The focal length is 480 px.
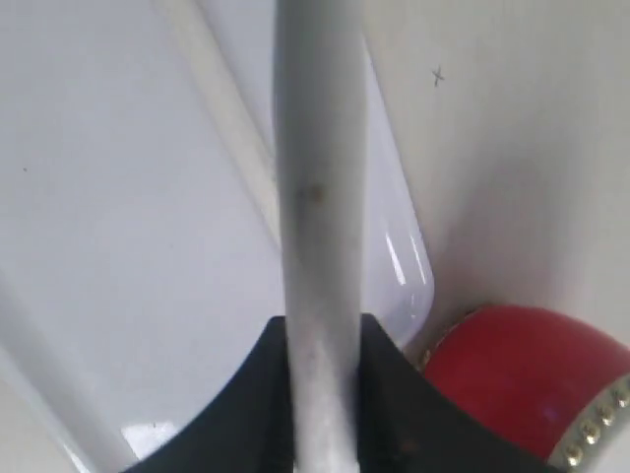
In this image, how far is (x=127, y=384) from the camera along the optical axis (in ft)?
0.71

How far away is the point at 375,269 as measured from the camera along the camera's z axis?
0.880 ft

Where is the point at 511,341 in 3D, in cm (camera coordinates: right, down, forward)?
(10.1, 6.3, 25.0)

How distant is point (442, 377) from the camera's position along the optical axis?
26.0 centimetres

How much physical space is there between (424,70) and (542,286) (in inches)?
7.03

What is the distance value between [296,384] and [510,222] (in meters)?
0.25

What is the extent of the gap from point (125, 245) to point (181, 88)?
0.07 m

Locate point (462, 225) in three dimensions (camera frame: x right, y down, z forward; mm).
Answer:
(88, 5, 289)

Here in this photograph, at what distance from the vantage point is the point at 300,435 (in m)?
0.10

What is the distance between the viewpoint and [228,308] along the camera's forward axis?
0.23 m

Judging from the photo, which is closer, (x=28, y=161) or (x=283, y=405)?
(x=283, y=405)

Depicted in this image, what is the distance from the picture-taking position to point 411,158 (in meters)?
0.26

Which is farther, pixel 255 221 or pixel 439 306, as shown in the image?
pixel 439 306

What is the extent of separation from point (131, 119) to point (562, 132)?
26.0cm

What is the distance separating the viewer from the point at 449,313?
302mm

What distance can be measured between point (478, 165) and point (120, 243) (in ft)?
0.65

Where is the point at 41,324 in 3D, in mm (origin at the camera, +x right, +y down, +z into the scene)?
(-108, 43, 194)

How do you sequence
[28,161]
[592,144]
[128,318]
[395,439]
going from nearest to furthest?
[395,439] < [28,161] < [128,318] < [592,144]

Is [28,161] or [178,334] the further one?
[178,334]

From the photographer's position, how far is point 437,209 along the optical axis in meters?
0.28

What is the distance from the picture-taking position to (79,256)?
0.641ft

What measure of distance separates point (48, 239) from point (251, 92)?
0.333 ft

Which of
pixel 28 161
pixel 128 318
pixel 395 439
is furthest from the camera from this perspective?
pixel 128 318
